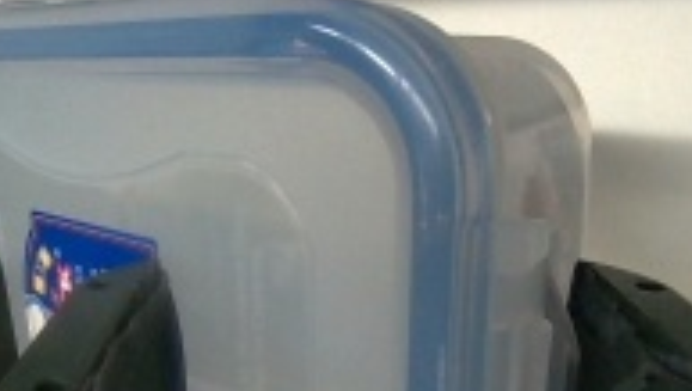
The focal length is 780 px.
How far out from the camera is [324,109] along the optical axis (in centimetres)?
8.3

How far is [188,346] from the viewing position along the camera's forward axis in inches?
4.08

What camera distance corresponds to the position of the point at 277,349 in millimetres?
93

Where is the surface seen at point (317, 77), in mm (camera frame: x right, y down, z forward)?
(-3, -12, 83)

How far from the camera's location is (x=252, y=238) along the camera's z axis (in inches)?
3.64

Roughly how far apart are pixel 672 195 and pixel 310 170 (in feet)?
0.361

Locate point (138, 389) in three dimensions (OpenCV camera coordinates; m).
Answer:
(-0.023, 0.021, 0.083)

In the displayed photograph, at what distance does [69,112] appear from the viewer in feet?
0.379

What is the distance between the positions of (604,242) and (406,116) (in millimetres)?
108

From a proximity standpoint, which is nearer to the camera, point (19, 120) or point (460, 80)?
point (460, 80)

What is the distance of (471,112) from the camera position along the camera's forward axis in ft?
0.249

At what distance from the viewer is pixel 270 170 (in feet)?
0.292

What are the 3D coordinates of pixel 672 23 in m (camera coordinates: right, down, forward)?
(0.074, -0.039, 0.190)

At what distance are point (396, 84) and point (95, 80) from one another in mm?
50

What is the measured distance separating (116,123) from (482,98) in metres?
0.053

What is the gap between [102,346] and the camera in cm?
7.6

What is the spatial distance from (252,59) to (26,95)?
0.176 ft

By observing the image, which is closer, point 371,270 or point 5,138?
point 371,270

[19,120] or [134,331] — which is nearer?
[134,331]

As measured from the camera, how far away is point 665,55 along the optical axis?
18.6cm

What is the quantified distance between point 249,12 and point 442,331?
41 mm
